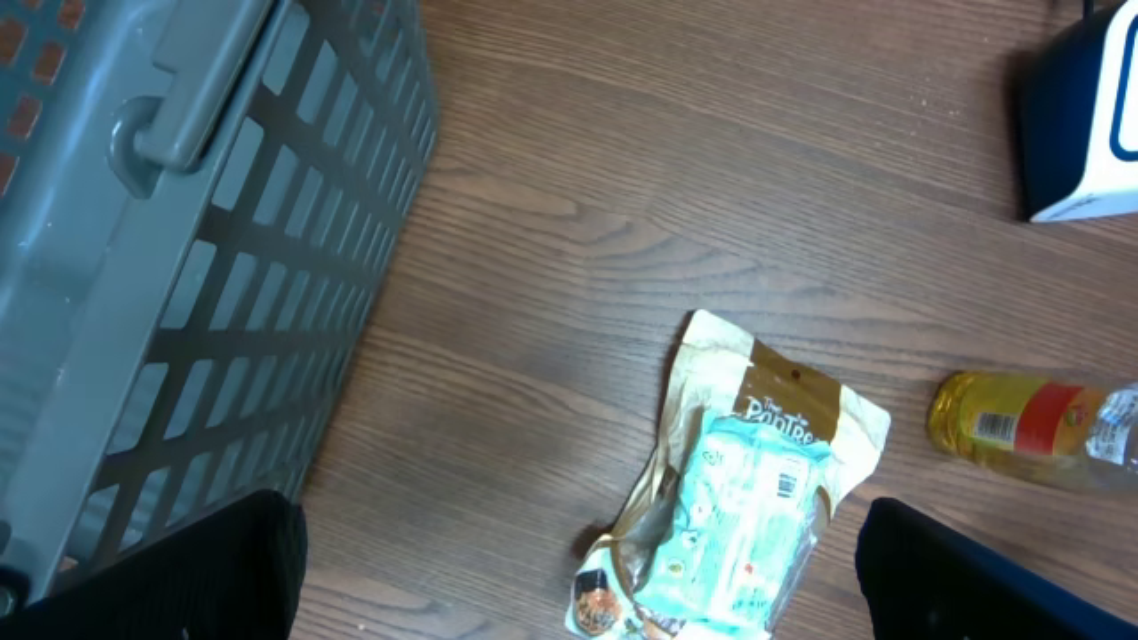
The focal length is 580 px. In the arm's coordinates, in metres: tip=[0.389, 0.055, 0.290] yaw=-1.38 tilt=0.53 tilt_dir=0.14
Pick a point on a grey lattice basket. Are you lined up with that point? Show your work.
Grey lattice basket: pixel (178, 267)
Going straight down, the gripper lands at: (556, 403)
Error right in the picture ≈ -0.094 m
Error up in the picture ≈ 0.049 m
Picture right, in the arm's axes = (cos(yaw), sin(yaw)) = (cos(-1.38), sin(-1.38)) = (0.190, -0.982)
Picture up, in the arm's axes = (-sin(yaw), cos(yaw)) = (0.982, 0.190)
Move = error right * picture right + error up * picture up = -0.094 * (0.190, -0.982) + 0.049 * (0.982, 0.190) = (0.030, 0.102) m
Target = tip + move = (0.389, 0.055) + (0.030, 0.102) = (0.419, 0.157) m
Distance to move = sqrt(0.030^2 + 0.102^2) = 0.106 m
Lined up (within 0.02 m)? 0.106 >= 0.02, so no
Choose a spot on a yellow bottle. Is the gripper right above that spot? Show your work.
Yellow bottle: pixel (1023, 424)
Going straight down, the gripper lands at: (556, 403)
Error right in the picture ≈ 0.263 m
Error up in the picture ≈ -0.006 m
Picture right, in the arm's axes = (cos(yaw), sin(yaw)) = (cos(-1.38), sin(-1.38)) = (0.190, -0.982)
Picture up, in the arm's axes = (-sin(yaw), cos(yaw)) = (0.982, 0.190)
Move = error right * picture right + error up * picture up = 0.263 * (0.190, -0.982) + (-0.006) * (0.982, 0.190) = (0.044, -0.259) m
Target = tip + move = (0.389, 0.055) + (0.044, -0.259) = (0.433, -0.204) m
Distance to move = sqrt(0.044^2 + (-0.259)^2) = 0.263 m
Lined up (within 0.02 m)? 0.263 >= 0.02, so no
